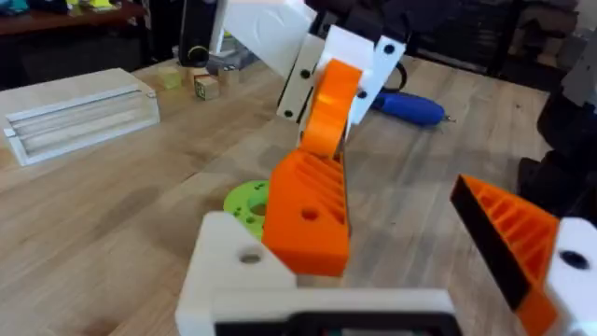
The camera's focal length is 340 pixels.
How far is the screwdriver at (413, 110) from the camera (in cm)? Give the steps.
Physical size: about 4.5 cm
Endpoints: (410, 121), (419, 96)
Size in the image = sqrt((419 - 410)^2 + (121 - 96)^2) = 27 px
Distance = focal length * physical size / size in the image = 340 * 4.5 / 27 = 56.7 cm
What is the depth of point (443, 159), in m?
0.527
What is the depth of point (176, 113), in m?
0.554
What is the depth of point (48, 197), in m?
0.380
